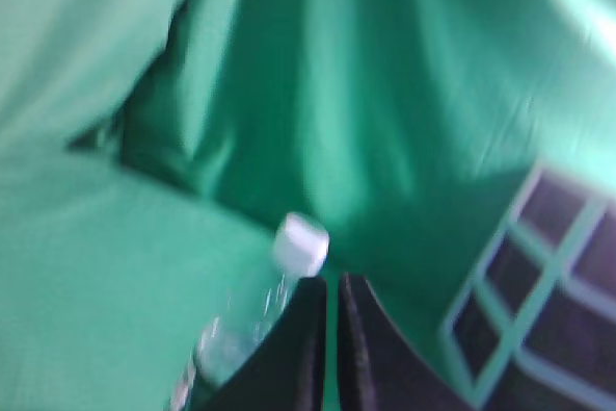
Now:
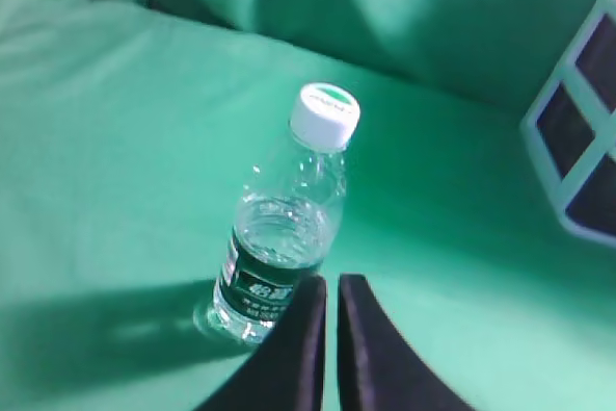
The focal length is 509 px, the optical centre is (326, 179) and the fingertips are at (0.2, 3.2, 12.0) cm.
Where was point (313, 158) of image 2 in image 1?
[280, 284]
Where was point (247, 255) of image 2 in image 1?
[204, 380]
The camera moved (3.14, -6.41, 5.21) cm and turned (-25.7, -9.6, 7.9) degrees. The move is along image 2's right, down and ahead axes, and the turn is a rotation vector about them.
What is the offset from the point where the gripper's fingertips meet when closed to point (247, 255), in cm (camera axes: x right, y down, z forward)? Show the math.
Match in image 1: (204, 380)
Lens distortion: small
With the camera's turn undone = (204, 380) rotated by (25.7, 9.6, -7.9) degrees = (309, 148)
Parallax in y = 148 − 255 = -107 px
Pixels from centre = 148 − 179 = -31 px
Depth = (focal length × move down − pixels from centre × move ahead) ÷ parallax = (509 × (-6.41) − (-31) × 5.21) ÷ (-107) = (-3262.69 − (-161.51)) ÷ (-107) = -3101.18 ÷ (-107) = 29.0 cm
Right of the camera = (x − centre x) × depth ÷ focal length = (247 − 326) × 29.0 ÷ 509 = -4.5 cm
Down from the camera = (y − centre y) × depth ÷ focal length = (255 − 179) × 29.0 ÷ 509 = 4.3 cm
Offset = (right, down, depth) − fingertips = (-4.5, 4.3, 29.0) − (0.2, 3.2, 12.0) = (-4.7, 1.1, 17.0) cm
Would closing now pinch that exact spot? no
